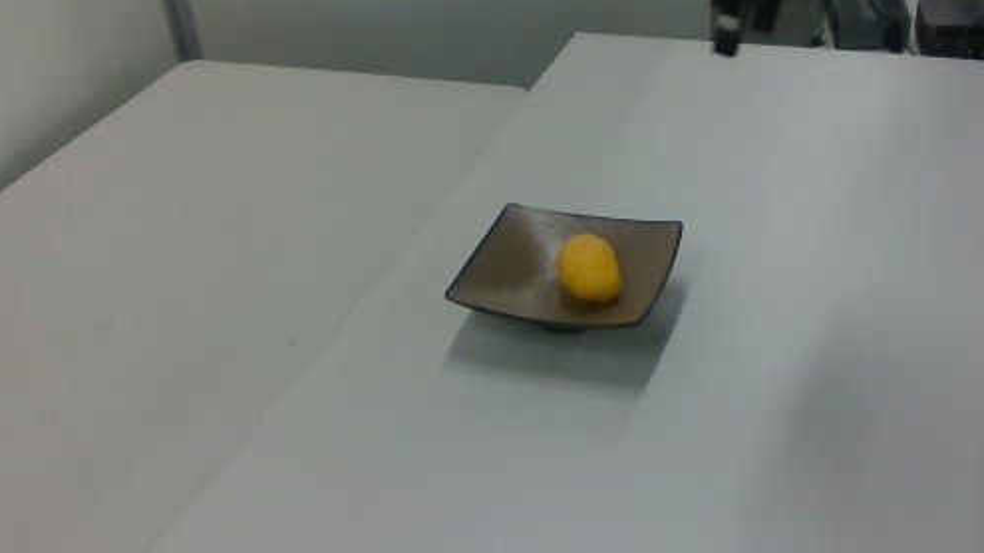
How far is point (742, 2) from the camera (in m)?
1.001
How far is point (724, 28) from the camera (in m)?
1.034
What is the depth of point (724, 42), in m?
1.042
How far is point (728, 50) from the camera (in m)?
1.042
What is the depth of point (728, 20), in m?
1.031
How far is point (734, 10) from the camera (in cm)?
100.5
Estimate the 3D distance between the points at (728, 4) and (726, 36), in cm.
3.6
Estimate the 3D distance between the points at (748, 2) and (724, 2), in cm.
2.5
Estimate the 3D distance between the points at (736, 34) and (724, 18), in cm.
1.8
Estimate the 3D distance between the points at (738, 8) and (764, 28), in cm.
12.8
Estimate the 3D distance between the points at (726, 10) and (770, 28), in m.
0.122
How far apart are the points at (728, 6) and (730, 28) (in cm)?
2.9
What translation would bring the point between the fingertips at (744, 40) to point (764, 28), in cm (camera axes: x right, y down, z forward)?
2.4, -1.9, 3.0
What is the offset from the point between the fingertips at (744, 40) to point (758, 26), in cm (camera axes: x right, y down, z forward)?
1.9, -2.1, 3.2
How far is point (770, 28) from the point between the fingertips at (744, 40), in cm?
4.4
